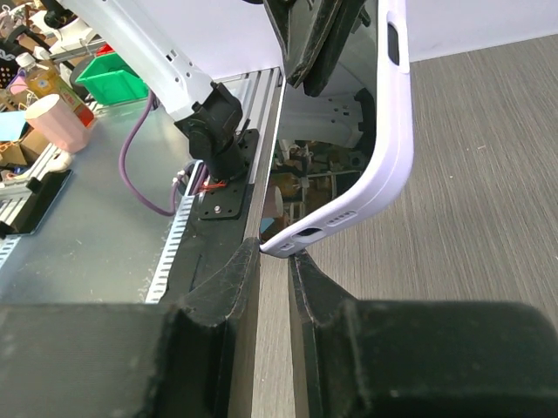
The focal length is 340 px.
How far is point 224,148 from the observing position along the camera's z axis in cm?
51.0

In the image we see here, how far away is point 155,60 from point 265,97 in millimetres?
316

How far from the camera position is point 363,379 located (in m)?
0.032

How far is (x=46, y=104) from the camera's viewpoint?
70.2 cm

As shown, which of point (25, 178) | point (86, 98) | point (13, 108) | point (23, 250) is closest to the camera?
point (23, 250)

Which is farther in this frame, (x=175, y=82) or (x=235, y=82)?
(x=235, y=82)

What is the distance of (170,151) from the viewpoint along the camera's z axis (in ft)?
2.217

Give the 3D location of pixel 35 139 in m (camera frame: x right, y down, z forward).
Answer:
(-1.744, -0.490, 2.406)

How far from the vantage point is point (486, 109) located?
20.01 inches

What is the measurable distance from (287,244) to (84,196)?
66.6cm

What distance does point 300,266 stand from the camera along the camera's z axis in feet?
0.365

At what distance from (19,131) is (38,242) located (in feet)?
7.522

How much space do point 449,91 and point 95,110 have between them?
83.4 centimetres

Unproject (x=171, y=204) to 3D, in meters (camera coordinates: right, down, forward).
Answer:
(-0.180, -0.007, 0.565)

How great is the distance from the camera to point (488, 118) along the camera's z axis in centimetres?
49.5

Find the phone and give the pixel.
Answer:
[326,187]

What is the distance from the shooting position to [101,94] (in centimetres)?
86.2

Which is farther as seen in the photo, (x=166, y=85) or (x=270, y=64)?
(x=270, y=64)
